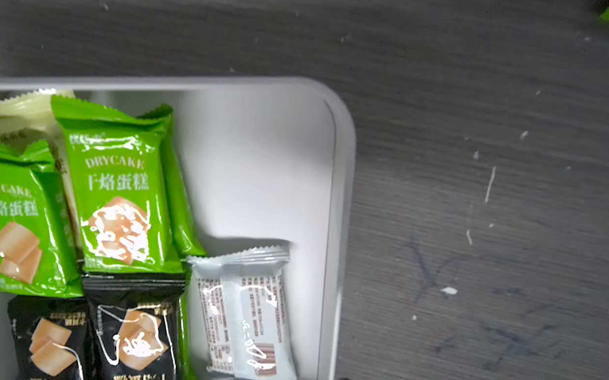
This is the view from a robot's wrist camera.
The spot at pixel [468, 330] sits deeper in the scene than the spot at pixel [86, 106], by 61 mm.
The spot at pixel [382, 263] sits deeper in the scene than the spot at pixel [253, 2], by 29 mm.
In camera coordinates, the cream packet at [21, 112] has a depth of 142 mm.
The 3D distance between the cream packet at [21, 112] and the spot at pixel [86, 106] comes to 42 mm.
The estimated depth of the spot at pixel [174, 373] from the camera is 160 mm.
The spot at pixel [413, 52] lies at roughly 161 mm from the camera.
